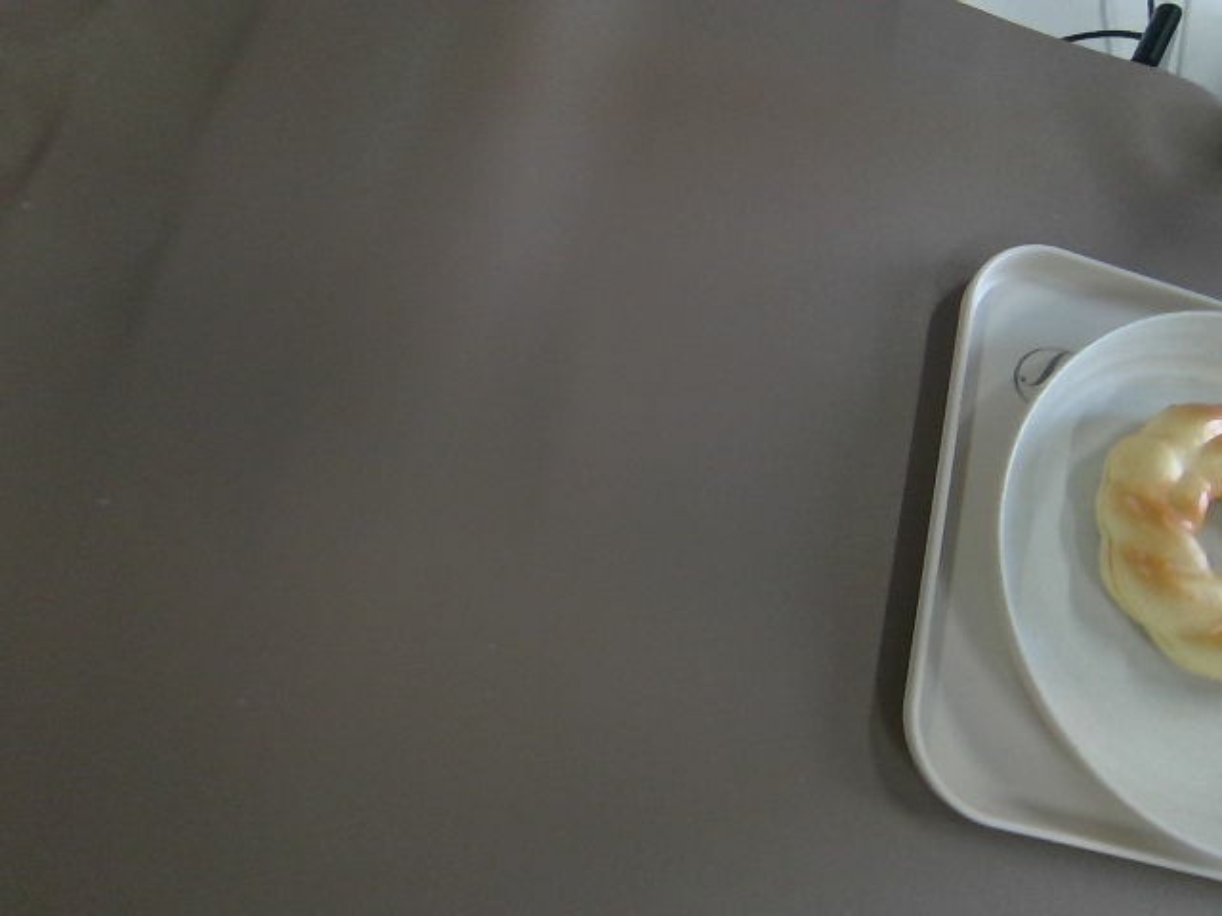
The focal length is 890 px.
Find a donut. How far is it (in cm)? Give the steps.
Location: (1159, 485)
Edges: (1158, 415), (1158, 645)
Size in pixels = 645 − 415 = 230 px
Real size ≈ 9.4 cm
Distance = focal length × real size / size in pixels = 890 × 9.4 / 230 = 36.4 cm
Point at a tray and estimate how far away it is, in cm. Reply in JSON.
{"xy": [1037, 304], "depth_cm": 37.7}
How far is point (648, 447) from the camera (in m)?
0.329
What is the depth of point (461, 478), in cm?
31.3
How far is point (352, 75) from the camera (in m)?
0.346
